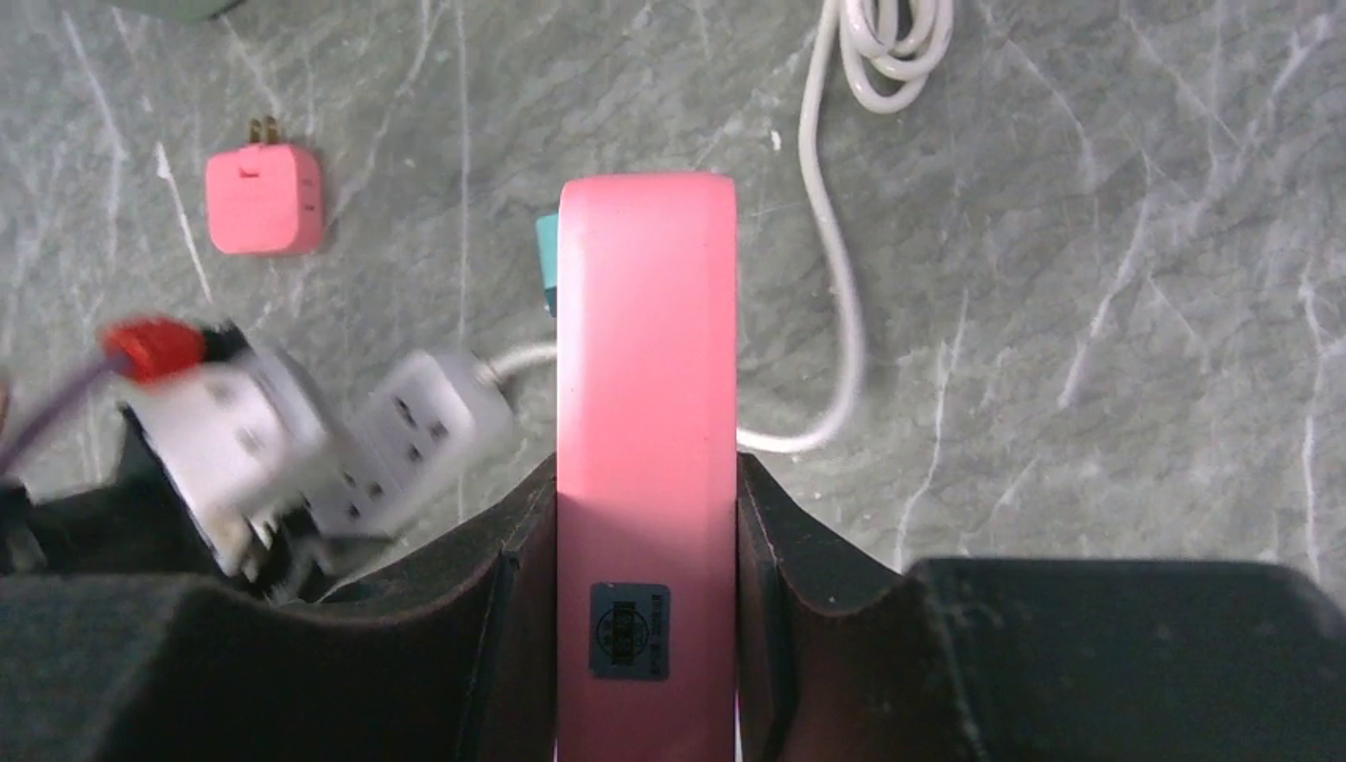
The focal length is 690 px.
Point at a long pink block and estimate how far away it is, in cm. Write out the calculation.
Position in the image: (646, 351)
Endpoints: (556, 467), (737, 467)
Size in pixels = 737 - 556 = 181 px
Actual size ≈ 3.0 cm
Distance from the camera = focal length * actual size / size in pixels = 690 * 3.0 / 181 = 11.4 cm
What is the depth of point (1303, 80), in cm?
23.4
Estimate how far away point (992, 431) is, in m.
0.273
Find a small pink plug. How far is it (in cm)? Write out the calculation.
Position in the image: (262, 200)
Endpoints: (263, 118), (268, 254)
Size in pixels = sqrt((268 - 263)^2 + (254 - 118)^2) = 136 px
Actual size ≈ 7.6 cm
Distance from the camera = focal length * actual size / size in pixels = 690 * 7.6 / 136 = 38.6 cm
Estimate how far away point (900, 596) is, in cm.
3.9
